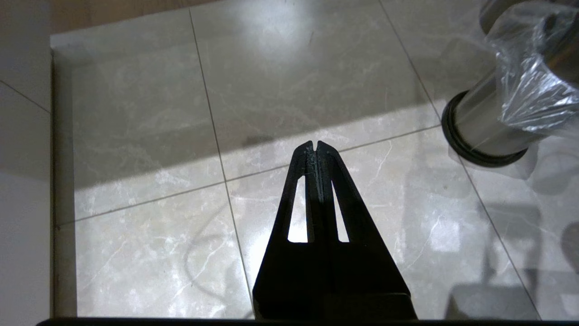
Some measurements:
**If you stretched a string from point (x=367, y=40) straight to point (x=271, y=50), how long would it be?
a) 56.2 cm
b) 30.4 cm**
b

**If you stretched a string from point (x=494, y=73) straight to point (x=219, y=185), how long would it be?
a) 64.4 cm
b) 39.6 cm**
a

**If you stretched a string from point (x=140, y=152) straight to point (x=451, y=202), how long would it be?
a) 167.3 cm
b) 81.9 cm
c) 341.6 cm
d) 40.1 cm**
b

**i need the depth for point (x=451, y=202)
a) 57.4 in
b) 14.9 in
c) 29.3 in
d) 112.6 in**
c

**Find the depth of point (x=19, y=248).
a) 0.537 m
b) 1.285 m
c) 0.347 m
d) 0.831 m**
a

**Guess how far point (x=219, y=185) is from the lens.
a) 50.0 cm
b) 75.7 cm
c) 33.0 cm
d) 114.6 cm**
b

